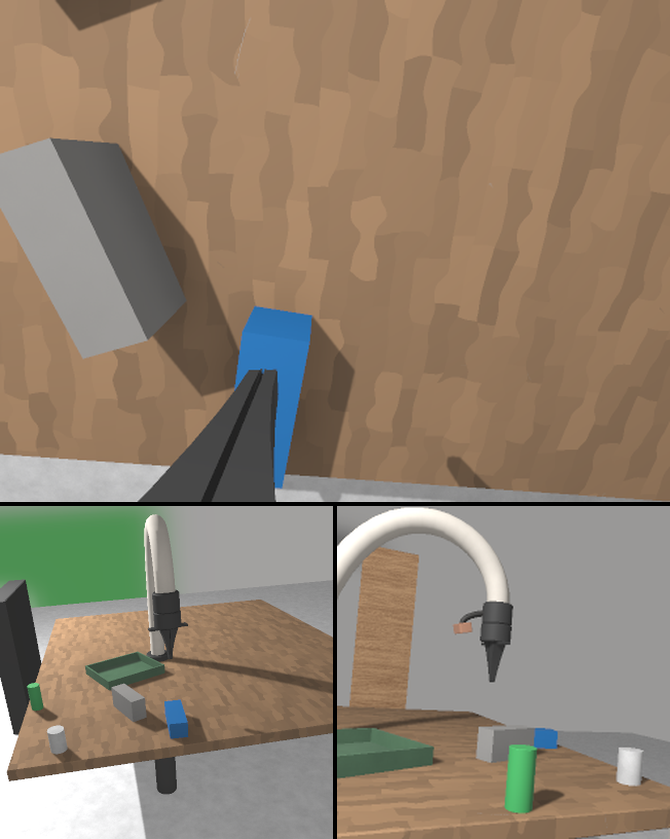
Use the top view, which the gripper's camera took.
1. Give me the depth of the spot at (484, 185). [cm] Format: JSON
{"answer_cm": 25.5}
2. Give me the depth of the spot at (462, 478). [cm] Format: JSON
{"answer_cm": 32.3}
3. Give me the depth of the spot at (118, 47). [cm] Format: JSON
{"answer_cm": 22.5}
